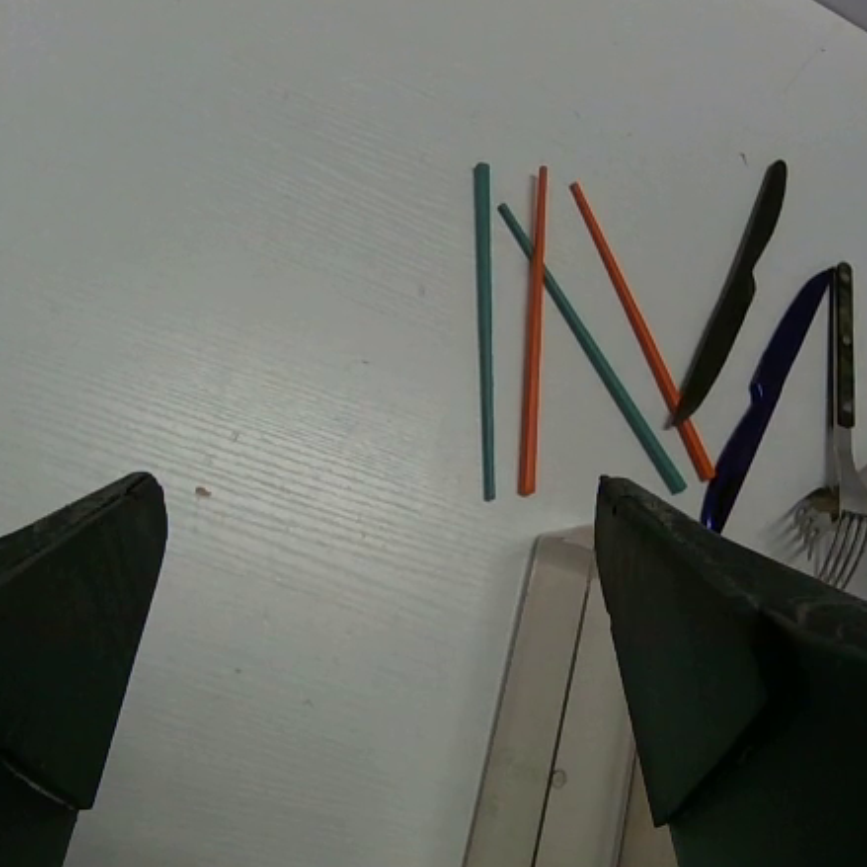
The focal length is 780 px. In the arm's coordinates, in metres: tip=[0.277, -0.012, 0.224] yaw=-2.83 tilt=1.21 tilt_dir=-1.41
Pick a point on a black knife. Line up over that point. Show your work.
Black knife: at (737, 295)
Where the gripper would land: (222, 578)
Gap right in the picture ≈ 0.295 m
Gap up in the picture ≈ 0.176 m
Picture right, in the arm's axes = (cos(yaw), sin(yaw)) = (cos(-2.83), sin(-2.83)) = (-0.952, -0.307)
Picture up, in the arm's axes = (-sin(yaw), cos(yaw)) = (0.307, -0.952)
Move = gap right · picture right + gap up · picture up = 0.295 · (-0.952, -0.307) + 0.176 · (0.307, -0.952) = (-0.227, -0.258) m
Target = tip + move = (0.277, -0.012) + (-0.227, -0.258) = (0.050, -0.270) m
Distance to move = √((-0.227)² + (-0.258)²) = 0.344 m
Lined up before moving (within 0.02 m)? 0.344 ≥ 0.02, so no
